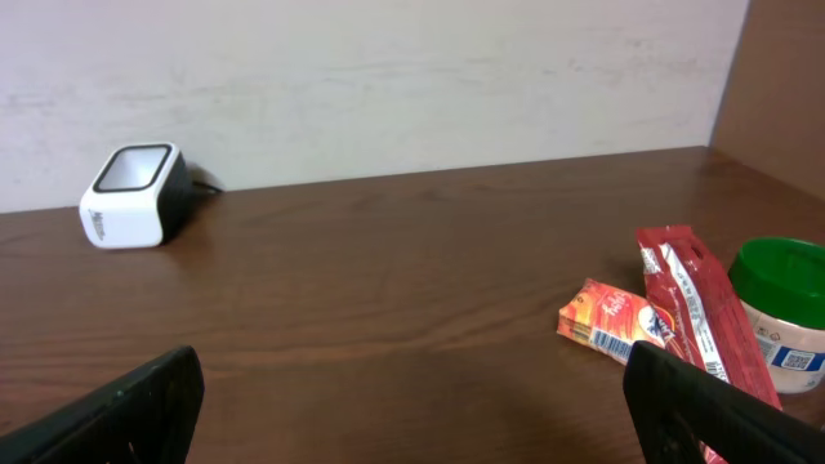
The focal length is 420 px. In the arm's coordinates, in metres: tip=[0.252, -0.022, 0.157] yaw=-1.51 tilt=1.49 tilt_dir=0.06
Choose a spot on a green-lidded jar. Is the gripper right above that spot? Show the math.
Green-lidded jar: at (777, 270)
Going straight down, the gripper lands: below the picture
Offset right in the picture ≈ 0.223 m
Offset up in the picture ≈ 0.148 m
Picture right, in the arm's axes = (cos(yaw), sin(yaw)) = (cos(-1.51), sin(-1.51)) = (0.061, -0.998)
Picture up, in the arm's axes = (-sin(yaw), cos(yaw)) = (0.998, 0.061)
Move = offset right × picture right + offset up × picture up = 0.223 × (0.061, -0.998) + 0.148 × (0.998, 0.061) = (0.161, -0.214) m
Target = tip + move = (0.252, -0.022) + (0.161, -0.214) = (0.413, -0.236) m
Length of the move = √(0.161² + (-0.214)²) = 0.268 m
Lined up (within 0.02 m)? 0.268 ≥ 0.02, so no
